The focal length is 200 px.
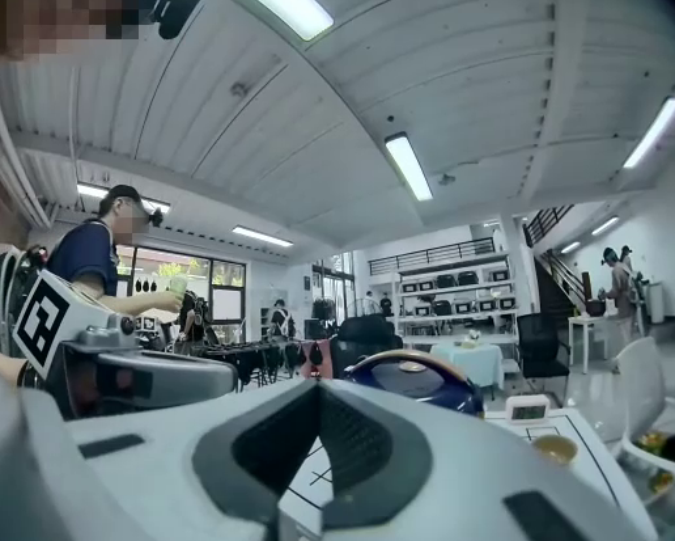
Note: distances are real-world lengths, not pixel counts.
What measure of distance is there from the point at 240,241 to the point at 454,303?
14.444ft

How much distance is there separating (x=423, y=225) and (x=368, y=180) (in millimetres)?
1743

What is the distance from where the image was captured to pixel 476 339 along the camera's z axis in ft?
6.828

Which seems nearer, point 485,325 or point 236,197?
point 236,197

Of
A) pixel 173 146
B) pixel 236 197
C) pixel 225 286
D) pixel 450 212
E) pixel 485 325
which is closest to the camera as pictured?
pixel 173 146

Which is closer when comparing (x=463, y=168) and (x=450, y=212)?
(x=463, y=168)

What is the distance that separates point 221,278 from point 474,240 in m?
9.142

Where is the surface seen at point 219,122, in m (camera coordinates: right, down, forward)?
(-1.050, -1.385, 1.411)

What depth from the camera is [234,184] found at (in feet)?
7.588

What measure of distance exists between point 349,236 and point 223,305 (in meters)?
3.353

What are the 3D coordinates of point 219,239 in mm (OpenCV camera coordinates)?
(-2571, -721, 3888)

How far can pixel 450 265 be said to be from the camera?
3027 millimetres

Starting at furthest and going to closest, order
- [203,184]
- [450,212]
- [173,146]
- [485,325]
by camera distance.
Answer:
[485,325] → [450,212] → [203,184] → [173,146]

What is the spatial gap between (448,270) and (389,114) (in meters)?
2.515

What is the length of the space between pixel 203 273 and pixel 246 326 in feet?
5.284

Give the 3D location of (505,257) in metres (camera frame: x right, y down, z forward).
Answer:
(2.686, -0.246, 2.681)

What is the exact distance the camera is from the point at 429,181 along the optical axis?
8.440ft

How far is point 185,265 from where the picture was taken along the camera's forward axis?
358.9cm

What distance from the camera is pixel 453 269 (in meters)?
3.112

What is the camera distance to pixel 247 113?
140.1 cm

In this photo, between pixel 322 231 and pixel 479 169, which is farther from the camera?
pixel 322 231

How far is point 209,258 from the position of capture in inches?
158.17

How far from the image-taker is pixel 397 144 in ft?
5.020
